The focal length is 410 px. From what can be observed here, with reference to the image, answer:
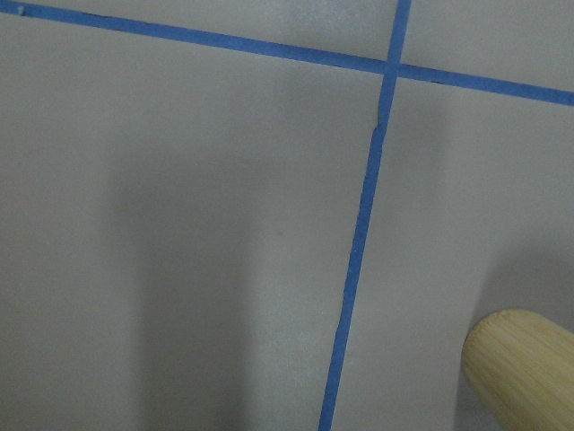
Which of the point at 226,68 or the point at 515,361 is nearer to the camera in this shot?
the point at 515,361

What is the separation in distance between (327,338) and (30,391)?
24.6 centimetres

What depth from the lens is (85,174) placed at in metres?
0.323

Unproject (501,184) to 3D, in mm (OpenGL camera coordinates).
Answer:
(164, 23, -318)

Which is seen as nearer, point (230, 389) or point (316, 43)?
point (316, 43)

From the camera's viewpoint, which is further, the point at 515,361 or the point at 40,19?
the point at 40,19

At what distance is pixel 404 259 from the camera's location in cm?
32.4

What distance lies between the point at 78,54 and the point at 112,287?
182 mm

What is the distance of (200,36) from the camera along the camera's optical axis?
0.314 metres

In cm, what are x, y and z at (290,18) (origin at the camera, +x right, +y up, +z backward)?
(0.2, 14.7, -31.3)

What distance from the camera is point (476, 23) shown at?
0.310 metres

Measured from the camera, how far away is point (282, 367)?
332 millimetres

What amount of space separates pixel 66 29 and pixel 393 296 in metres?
0.326

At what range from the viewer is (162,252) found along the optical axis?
327mm

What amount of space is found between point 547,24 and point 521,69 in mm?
38

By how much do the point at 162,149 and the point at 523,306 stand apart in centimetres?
30.6

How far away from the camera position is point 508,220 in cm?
32.0

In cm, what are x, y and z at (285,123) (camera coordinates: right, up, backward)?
(-0.2, 6.9, -31.8)

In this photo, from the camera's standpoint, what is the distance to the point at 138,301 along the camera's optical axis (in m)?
0.330

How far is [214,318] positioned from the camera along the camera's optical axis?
33.0 centimetres

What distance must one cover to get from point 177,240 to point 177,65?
13.4cm
